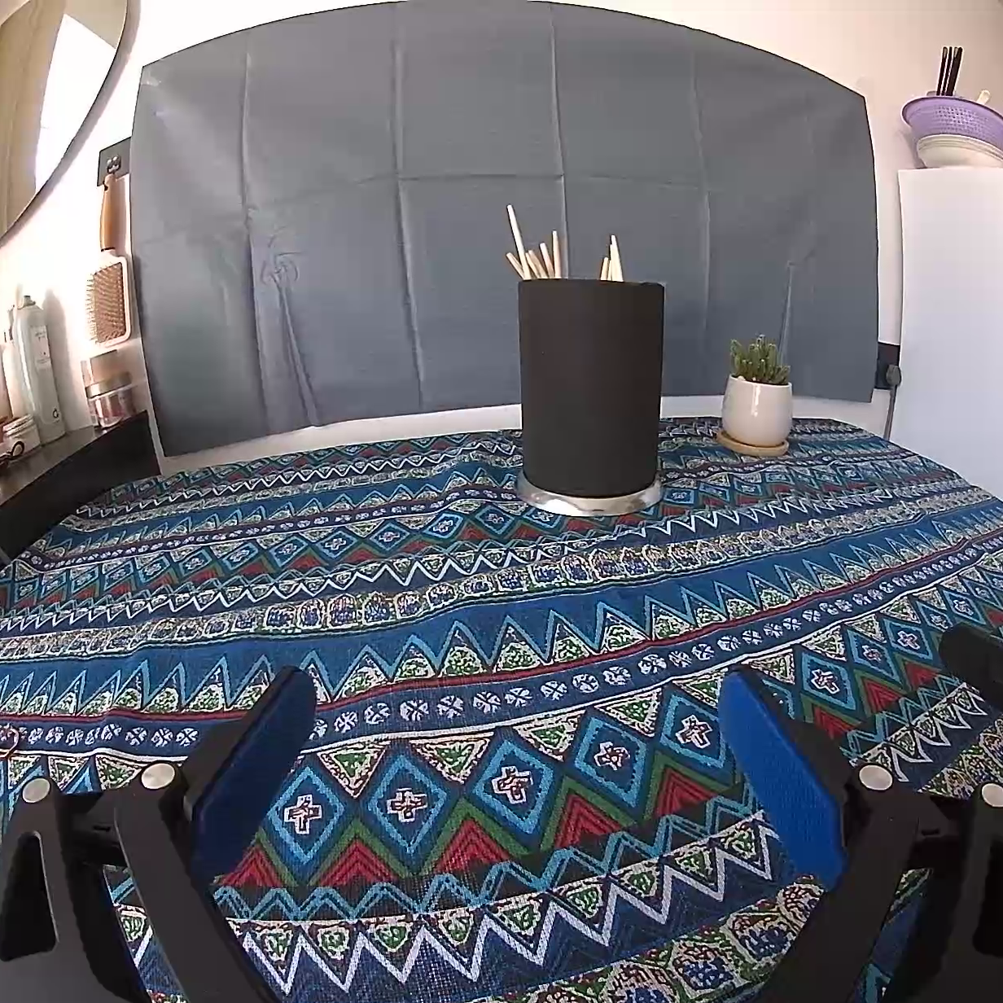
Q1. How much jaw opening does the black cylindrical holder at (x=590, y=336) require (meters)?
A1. Close to 0.099 meters.

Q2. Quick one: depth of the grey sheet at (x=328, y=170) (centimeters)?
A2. Looks like 46.9 centimeters.

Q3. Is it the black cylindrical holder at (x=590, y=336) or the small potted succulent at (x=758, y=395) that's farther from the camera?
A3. Probably the small potted succulent.

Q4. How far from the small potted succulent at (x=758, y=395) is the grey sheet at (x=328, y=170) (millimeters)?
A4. Straight line: 563 millimeters.

